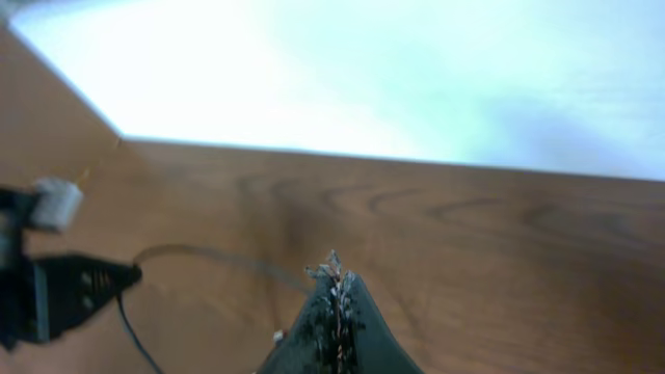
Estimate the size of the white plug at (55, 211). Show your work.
Real span ≈ 4.3 cm
Endpoints: (53, 229), (60, 180)
Span in the image = sqrt((60 - 53)^2 + (229 - 180)^2) = 49 px
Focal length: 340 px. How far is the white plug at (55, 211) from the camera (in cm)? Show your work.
Depth = focal length * real span / span in the image = 340 * 4.3 / 49 = 29.8 cm
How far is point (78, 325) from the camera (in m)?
0.281
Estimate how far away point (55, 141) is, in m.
0.847
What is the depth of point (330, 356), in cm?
6.4
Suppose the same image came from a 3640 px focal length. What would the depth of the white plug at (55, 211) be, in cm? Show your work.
Depth = focal length * real span / span in the image = 3640 * 4.3 / 49 = 319.4 cm
